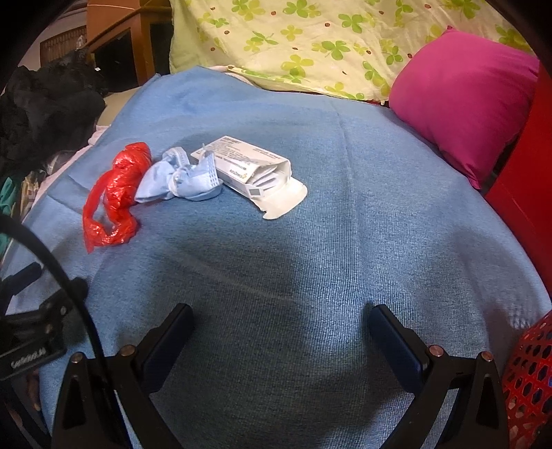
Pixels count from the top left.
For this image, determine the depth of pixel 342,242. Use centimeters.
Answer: 13.8 cm
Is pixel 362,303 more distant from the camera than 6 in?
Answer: no
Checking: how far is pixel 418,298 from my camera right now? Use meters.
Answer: 0.112 m
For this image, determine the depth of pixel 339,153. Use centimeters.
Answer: 21.0 cm
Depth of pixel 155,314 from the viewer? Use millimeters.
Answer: 108 mm
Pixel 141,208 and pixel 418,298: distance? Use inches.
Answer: 9.4 in
